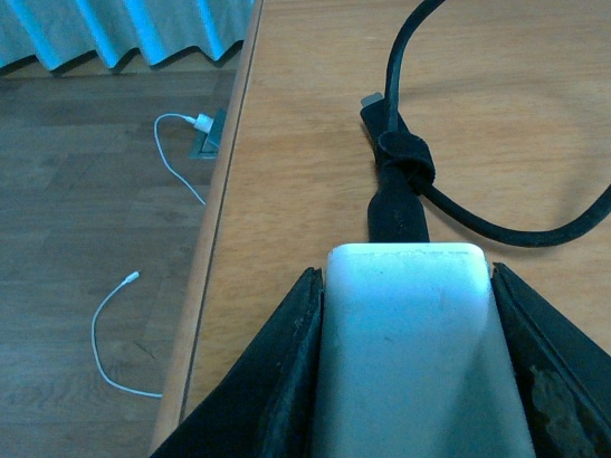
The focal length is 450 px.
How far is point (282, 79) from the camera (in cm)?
20.4
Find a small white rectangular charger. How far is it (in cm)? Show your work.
Location: (408, 372)
Edge pixels: (321, 351), (507, 351)
Span in pixels = 507 - 321 = 186 px
Physical span: about 3.4 cm
Depth = focal length * physical span / span in pixels = 450 * 3.4 / 186 = 8.2 cm
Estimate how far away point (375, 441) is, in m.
0.07
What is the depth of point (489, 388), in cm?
7.7
